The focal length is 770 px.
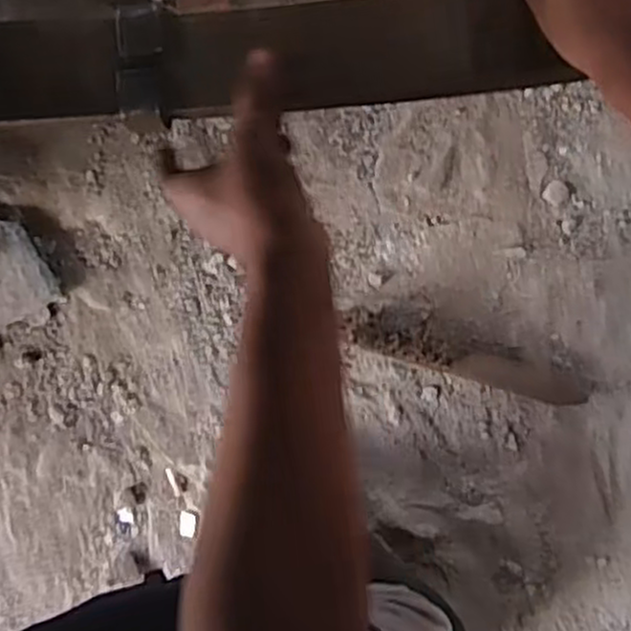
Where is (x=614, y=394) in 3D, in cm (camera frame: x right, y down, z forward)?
(26.7, 7.1, 67.3)

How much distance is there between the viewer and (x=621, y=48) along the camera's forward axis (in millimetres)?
383

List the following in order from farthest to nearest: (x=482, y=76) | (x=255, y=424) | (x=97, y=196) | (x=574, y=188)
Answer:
(x=97, y=196)
(x=574, y=188)
(x=482, y=76)
(x=255, y=424)

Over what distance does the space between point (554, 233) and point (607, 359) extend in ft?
0.397

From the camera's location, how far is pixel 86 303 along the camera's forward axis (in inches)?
31.43

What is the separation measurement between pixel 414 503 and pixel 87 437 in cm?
34.0

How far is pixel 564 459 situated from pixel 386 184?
299 millimetres

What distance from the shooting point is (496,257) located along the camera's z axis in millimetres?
689

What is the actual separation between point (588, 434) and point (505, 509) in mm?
102

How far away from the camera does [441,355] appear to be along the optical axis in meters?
0.668

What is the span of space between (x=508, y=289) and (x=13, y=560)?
0.580 m

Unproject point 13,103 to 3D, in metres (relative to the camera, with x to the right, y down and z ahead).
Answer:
(-0.184, -0.130, 0.476)

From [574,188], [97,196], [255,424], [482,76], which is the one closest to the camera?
[255,424]

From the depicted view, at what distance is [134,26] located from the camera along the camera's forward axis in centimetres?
47.0

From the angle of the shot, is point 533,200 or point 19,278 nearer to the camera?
point 533,200

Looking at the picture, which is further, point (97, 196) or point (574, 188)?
point (97, 196)

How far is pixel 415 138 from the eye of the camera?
0.692 meters

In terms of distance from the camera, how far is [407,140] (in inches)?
27.33

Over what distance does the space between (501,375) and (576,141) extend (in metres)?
0.223

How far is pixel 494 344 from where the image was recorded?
690 millimetres

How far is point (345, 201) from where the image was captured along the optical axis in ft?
2.345

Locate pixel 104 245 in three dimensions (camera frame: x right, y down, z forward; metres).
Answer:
(-0.211, -0.071, 0.781)

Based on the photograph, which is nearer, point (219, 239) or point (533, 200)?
point (219, 239)
